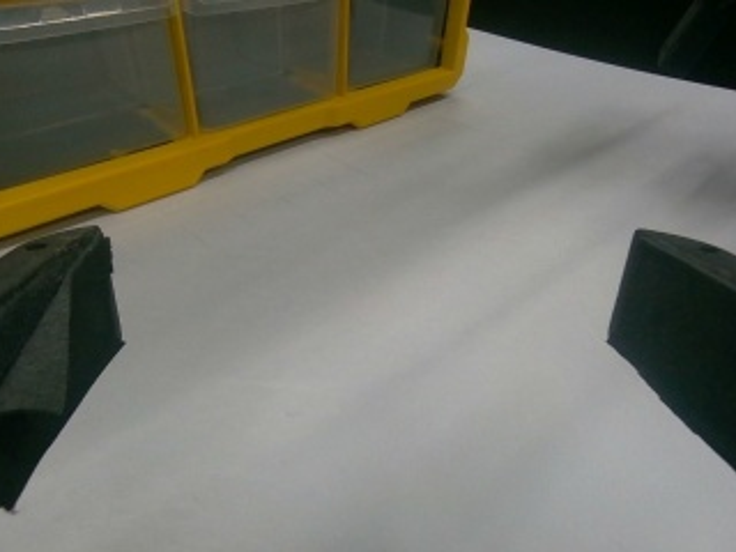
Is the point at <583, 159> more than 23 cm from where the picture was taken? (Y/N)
Y
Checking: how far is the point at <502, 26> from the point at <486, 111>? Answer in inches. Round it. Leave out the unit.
12
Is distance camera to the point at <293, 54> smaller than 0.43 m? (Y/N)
Y
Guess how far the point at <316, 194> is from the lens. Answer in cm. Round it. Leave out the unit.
30
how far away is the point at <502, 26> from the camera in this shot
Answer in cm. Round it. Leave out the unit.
67
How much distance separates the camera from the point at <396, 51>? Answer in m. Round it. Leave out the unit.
0.39
